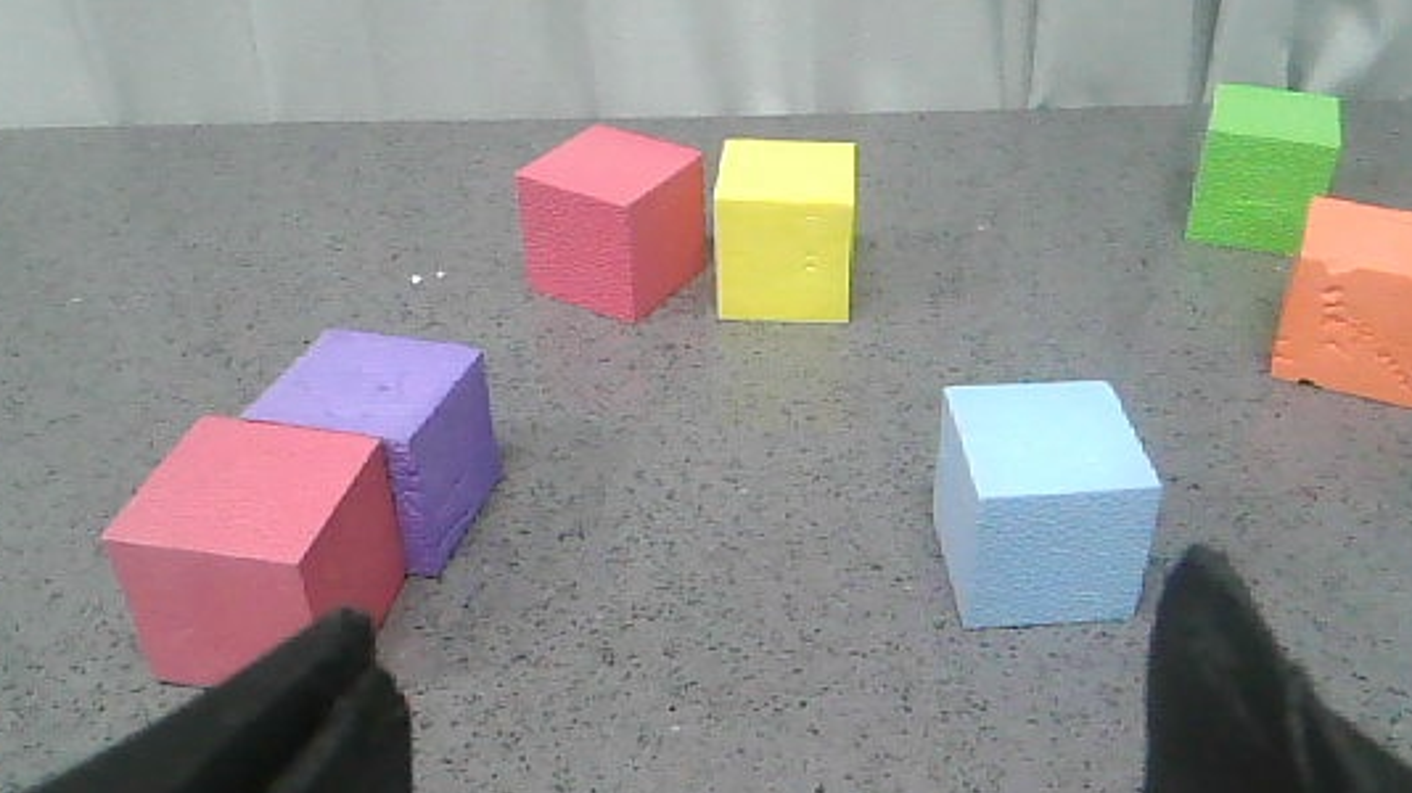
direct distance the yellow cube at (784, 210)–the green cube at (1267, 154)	24.3 cm
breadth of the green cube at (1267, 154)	6.0 cm
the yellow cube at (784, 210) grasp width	6.0 cm
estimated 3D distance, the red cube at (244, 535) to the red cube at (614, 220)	22.9 cm
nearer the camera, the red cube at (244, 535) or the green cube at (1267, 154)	the red cube
